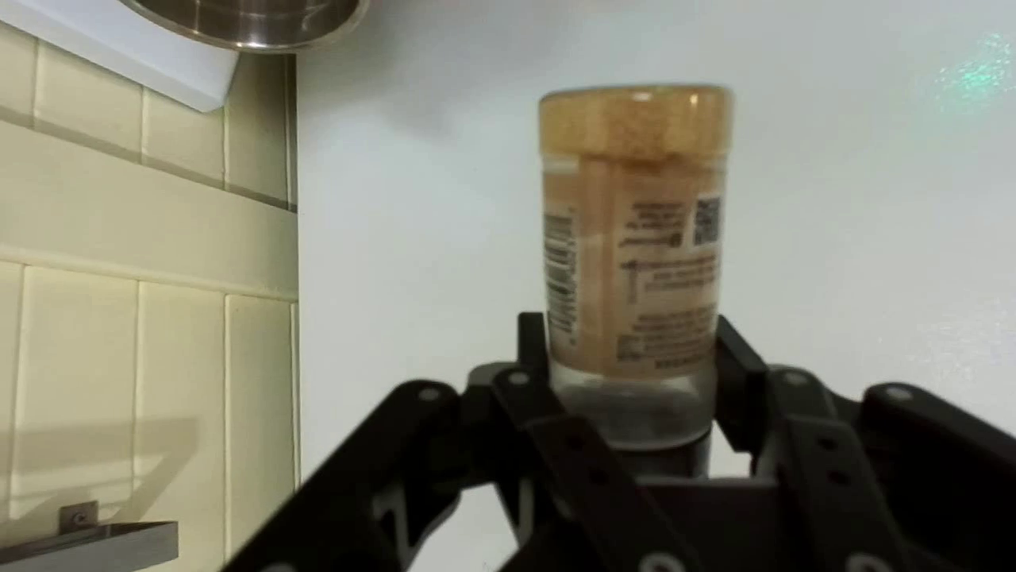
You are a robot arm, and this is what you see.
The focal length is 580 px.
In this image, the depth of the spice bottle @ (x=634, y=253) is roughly 5 inches.
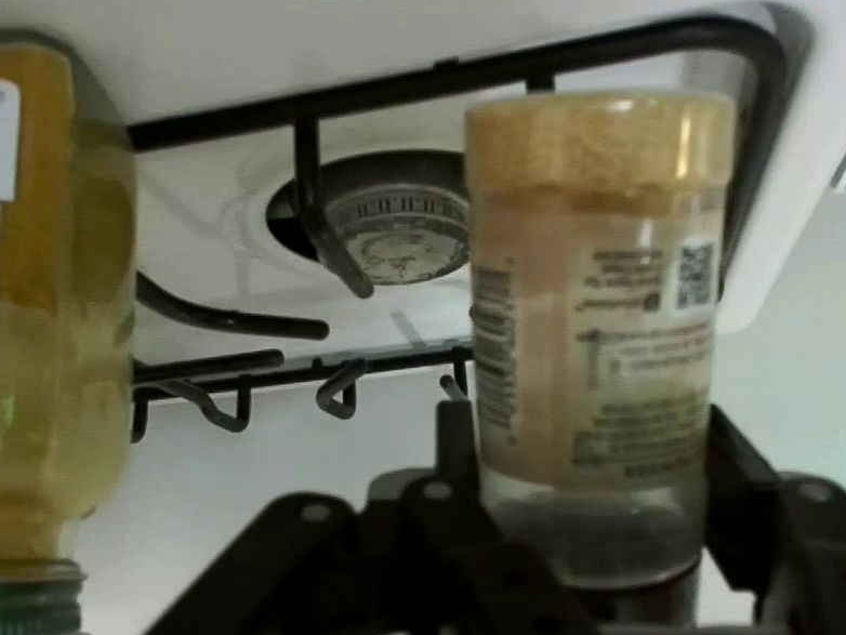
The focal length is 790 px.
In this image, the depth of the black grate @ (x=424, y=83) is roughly 7 inches.
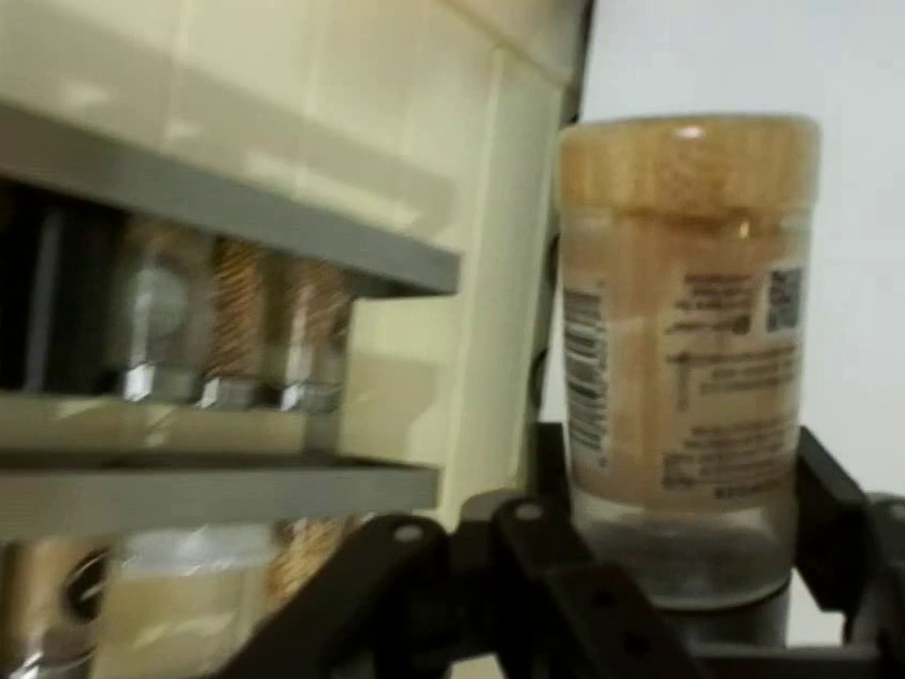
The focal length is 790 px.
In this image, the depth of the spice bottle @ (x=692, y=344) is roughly 5 inches.
